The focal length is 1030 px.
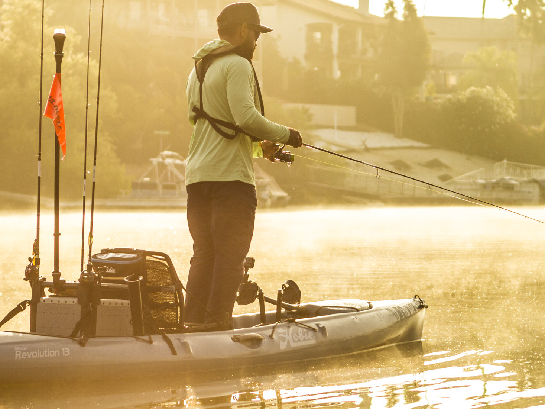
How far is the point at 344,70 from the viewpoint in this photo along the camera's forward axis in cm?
7217

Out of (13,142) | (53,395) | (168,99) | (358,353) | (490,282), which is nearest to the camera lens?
(53,395)

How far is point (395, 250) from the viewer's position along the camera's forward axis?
1986cm

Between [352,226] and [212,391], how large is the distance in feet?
73.8

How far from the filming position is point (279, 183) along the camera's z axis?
46.7 m

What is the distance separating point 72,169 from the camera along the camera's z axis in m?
41.9

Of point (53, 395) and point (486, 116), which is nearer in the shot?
point (53, 395)

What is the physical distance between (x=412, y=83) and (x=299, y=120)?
14967 mm

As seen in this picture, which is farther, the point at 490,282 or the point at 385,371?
the point at 490,282

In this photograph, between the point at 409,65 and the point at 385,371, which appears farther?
the point at 409,65

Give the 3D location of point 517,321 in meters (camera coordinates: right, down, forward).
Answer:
(2.46, 1.17, 10.17)

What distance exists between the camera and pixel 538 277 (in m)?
14.8

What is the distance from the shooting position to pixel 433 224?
30.7m

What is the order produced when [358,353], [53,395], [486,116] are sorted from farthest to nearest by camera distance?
[486,116]
[358,353]
[53,395]

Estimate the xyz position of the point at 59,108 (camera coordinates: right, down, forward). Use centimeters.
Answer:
(-145, -66, 717)

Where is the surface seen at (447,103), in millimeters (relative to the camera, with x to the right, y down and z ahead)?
(10945, -6331, 63637)

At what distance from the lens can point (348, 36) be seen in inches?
2837

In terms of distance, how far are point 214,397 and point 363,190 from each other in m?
40.9

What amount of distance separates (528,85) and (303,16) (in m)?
19.2

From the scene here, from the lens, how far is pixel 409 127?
64458 millimetres

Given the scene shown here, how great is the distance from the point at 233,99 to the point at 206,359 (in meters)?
1.79

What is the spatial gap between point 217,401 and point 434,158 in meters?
53.2

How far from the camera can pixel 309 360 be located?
311 inches
